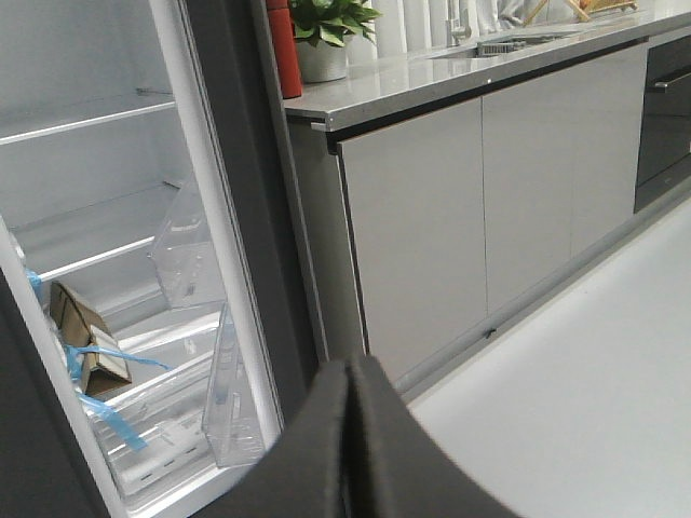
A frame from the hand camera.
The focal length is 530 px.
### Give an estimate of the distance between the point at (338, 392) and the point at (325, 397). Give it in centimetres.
Roughly 0.3 centimetres.

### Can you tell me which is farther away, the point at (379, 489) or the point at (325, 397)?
The point at (325, 397) is farther.

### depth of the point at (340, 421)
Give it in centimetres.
8.7 centimetres.

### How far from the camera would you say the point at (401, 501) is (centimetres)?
The camera is 6.5 centimetres from the point at (401, 501).

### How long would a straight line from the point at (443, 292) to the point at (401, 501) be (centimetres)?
Just about 148.5 centimetres.

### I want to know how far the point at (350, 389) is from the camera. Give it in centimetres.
9.7 centimetres from the camera.

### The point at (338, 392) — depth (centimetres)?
It's roughly 9.6 centimetres from the lens.

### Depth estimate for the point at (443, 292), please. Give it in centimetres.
Somewhere near 152.3 centimetres.

